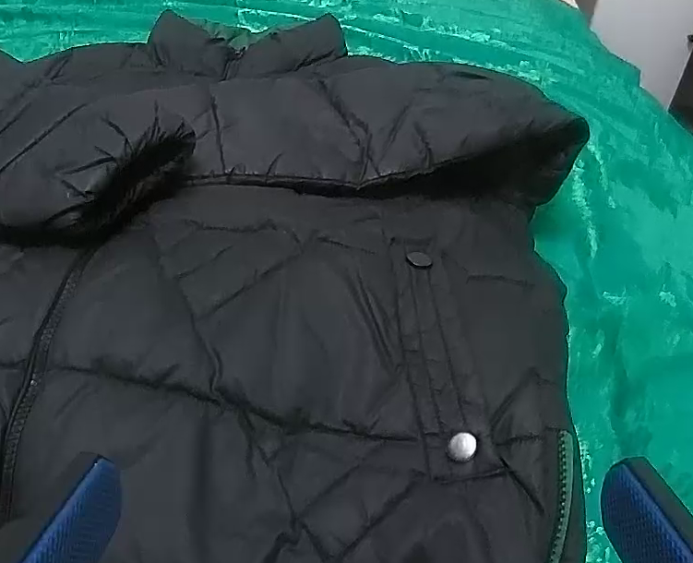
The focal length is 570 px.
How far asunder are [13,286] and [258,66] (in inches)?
12.37

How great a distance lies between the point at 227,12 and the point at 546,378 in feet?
2.321

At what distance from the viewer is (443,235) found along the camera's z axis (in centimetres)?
35.5

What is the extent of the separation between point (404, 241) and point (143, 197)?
16.8 centimetres

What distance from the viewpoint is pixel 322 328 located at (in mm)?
280

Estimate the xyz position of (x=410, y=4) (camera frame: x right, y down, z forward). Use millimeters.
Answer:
(105, -466, 867)

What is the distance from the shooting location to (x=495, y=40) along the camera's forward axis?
77.4 centimetres

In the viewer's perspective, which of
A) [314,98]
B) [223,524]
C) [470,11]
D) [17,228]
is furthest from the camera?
[470,11]

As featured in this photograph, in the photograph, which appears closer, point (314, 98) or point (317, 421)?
point (317, 421)

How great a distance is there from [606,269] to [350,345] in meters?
0.263

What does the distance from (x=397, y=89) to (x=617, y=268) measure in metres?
0.232

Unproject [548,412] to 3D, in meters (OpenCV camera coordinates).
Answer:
(0.099, 0.064, 0.260)

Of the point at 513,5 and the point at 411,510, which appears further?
the point at 513,5

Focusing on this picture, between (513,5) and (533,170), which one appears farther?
(513,5)

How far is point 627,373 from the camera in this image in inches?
13.87

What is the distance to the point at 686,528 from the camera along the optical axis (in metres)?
0.082

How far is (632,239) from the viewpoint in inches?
17.86

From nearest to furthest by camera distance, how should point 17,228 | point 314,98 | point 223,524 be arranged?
point 223,524 → point 17,228 → point 314,98

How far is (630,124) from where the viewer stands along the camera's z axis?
1.985 ft

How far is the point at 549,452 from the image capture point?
24.4 centimetres

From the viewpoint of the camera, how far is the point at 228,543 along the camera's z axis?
0.208m

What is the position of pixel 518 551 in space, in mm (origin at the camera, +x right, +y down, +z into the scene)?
(73, 115, 214)

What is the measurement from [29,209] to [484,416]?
279mm
